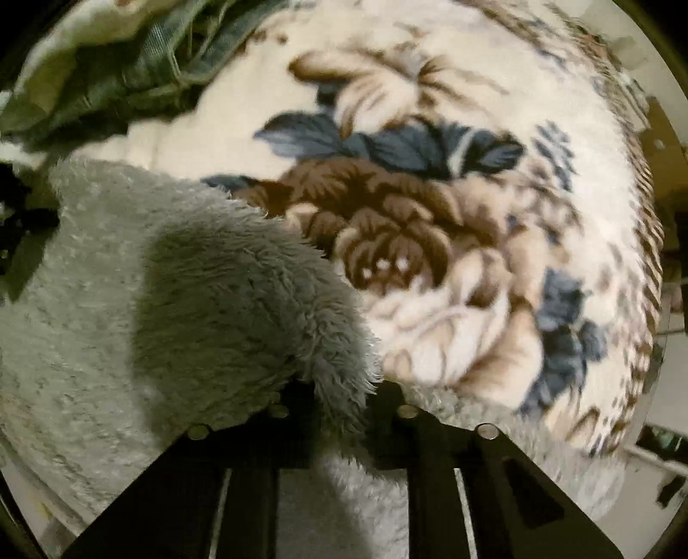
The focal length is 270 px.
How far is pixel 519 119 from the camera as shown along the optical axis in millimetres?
133

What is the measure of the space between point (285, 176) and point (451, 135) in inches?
4.01

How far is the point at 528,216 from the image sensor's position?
0.431ft

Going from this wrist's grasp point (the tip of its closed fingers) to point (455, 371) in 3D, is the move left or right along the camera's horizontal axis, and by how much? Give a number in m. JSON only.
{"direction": "right", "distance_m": 0.062}

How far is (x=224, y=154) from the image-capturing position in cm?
12.2

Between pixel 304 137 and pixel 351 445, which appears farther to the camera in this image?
pixel 304 137

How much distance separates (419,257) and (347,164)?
0.062m

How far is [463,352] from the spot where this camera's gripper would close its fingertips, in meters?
0.066

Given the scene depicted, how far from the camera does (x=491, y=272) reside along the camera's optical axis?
13.2cm

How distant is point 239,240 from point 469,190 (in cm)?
12.5

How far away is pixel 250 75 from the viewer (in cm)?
12.0

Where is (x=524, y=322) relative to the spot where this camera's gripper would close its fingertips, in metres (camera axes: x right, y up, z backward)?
(0.112, 0.018, -0.004)

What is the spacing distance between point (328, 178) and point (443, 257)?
0.236 ft

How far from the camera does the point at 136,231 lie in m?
0.103

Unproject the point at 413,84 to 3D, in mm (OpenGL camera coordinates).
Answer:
(48, 134, -127)

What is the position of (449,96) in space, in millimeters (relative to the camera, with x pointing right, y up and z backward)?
(73, 131, -129)

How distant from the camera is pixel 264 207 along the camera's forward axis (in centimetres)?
12.4

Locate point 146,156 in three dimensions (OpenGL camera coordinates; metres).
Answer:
(-0.125, 0.087, -0.119)

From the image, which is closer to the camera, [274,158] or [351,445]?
[351,445]

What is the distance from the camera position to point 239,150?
12.3cm

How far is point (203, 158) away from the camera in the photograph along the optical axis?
12.1cm

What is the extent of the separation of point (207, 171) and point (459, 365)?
175mm

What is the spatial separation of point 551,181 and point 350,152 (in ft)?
0.483
